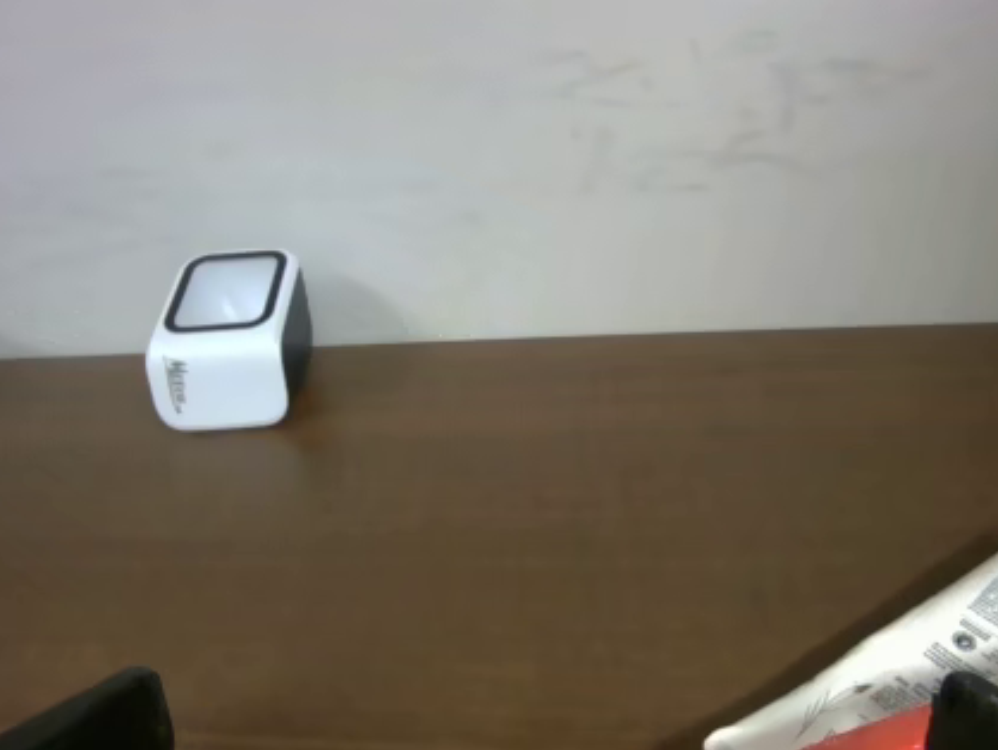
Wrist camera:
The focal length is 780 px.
Projected onto the approach axis, the distance from the fingertips to the white tube comes to 6.0 inches.
